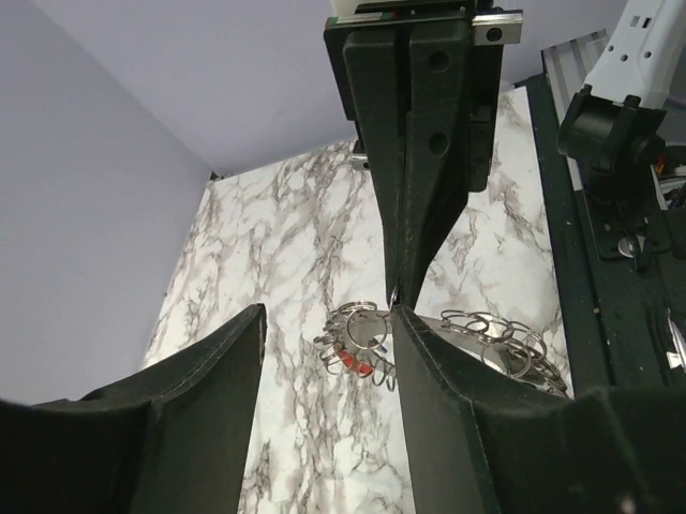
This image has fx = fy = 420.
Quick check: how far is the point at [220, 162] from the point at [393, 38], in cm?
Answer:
About 90.9 cm.
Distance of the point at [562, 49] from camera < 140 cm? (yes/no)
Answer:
yes
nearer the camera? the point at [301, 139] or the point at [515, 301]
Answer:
The point at [515, 301] is the nearer one.
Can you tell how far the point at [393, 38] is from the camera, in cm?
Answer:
It's 16.2 cm away.
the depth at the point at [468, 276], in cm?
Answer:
Its depth is about 55.3 cm.
